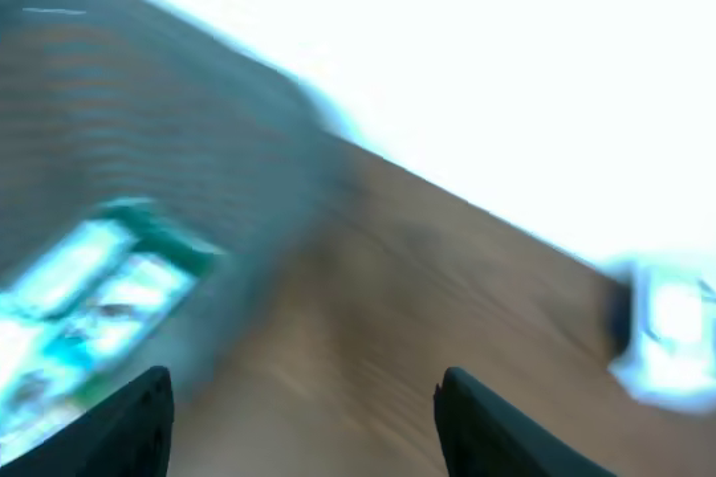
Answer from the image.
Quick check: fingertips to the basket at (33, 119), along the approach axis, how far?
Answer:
30 cm
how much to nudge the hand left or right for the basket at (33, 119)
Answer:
left: 23 cm
